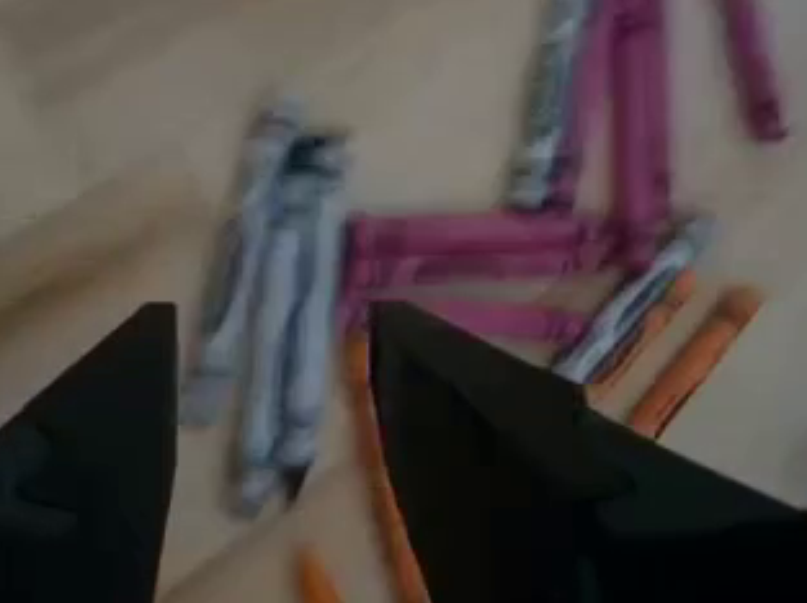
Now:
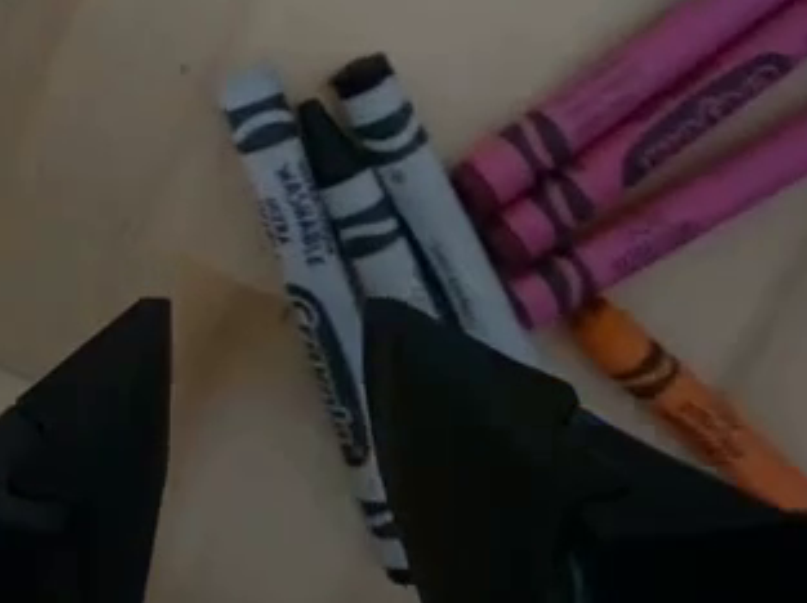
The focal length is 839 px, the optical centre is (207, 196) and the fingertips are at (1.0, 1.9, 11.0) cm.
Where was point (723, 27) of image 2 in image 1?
[490, 233]
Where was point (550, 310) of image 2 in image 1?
[345, 322]
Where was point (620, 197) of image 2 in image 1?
[407, 285]
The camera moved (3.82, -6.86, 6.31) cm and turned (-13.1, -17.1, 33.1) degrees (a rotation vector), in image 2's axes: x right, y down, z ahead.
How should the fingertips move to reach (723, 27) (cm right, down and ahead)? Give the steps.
Match in image 1: (490, 233)
Lens distortion: small
Corrected for the turn = (490, 233) rotated by (13.1, 17.1, -33.1) degrees = (722, -239)
Shift in y = -239 − 27 = -266 px
Pixels from centre = -239 − 196 = -435 px
Depth = (focal length × move down − pixels from centre × move ahead) / shift = (839 × (-6.86) − (-435) × 6.31) / (-266) = (-5755.54 − (-2744.85)) / (-266) = -3010.69 / (-266) = 11.3 cm
Right of the camera = (x − centre x) × depth / focal length = (723 − 207) × 11.3 / 839 = 6.9 cm
Down from the camera = (y − centre y) × depth / focal length = (27 − 196) × 11.3 / 839 = -2.3 cm
From the fingertips = (right, down, depth) − fingertips = (6.9, -2.3, 11.3) − (1.0, 1.9, 11.0) = (5.9, -4.2, 0.3) cm
Is that point where the fingertips would close? no
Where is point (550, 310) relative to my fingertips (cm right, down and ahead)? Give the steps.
Match in image 1: (345, 322)
Lens distortion: small
Corrected for the turn = (345, 322) rotated by (13.1, 17.1, -33.1) degrees = (608, -42)
Shift in y = -42 − 310 = -352 px
Pixels from centre = -42 − 196 = -238 px
Depth = (focal length × move down − pixels from centre × move ahead) / shift = (839 × (-6.86) − (-238) × 6.31) / (-352) = (-5755.54 − (-1501.78)) / (-352) = -4253.76 / (-352) = 12.1 cm
Right of the camera = (x − centre x) × depth / focal length = (550 − 207) × 12.1 / 839 = 4.9 cm
Down from the camera = (y − centre y) × depth / focal length = (310 − 196) × 12.1 / 839 = 1.6 cm
From the fingertips = (right, down, depth) − fingertips = (4.9, 1.6, 12.1) − (1.0, 1.9, 11.0) = (3.9, -0.3, 1.1) cm
Is that point where the fingertips would close? maybe
